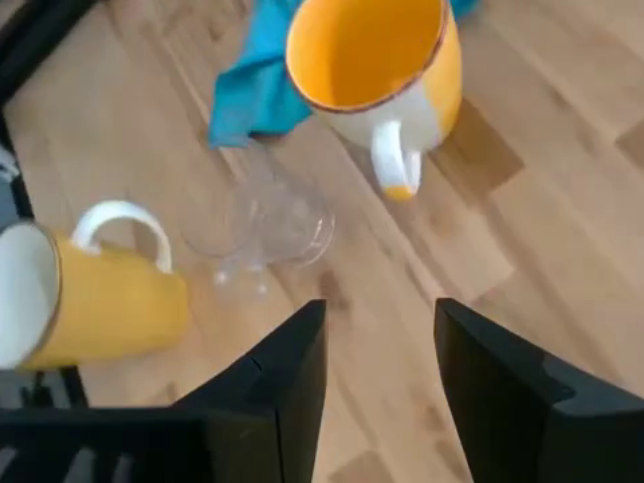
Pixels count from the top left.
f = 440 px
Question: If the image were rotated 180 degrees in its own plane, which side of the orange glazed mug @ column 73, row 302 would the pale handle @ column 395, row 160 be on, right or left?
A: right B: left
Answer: B

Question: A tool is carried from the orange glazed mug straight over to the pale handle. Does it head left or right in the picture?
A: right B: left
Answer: A

